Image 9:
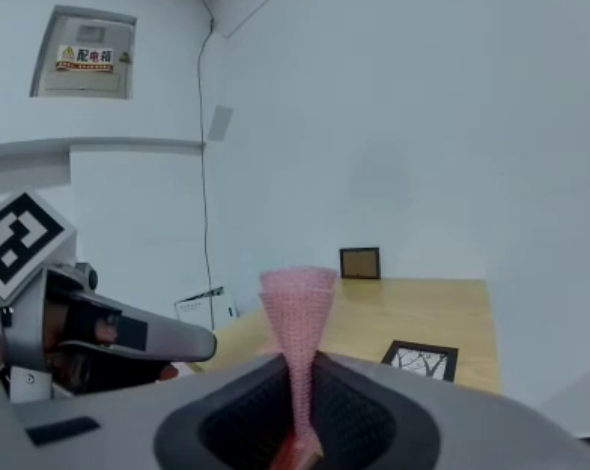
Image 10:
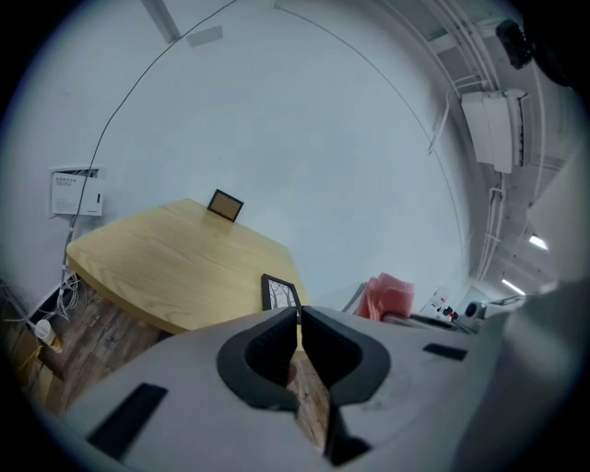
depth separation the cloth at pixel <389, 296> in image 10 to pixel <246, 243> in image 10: 43.4 cm
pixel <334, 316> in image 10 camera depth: 8.9 cm
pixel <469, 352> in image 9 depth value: 28.6 cm
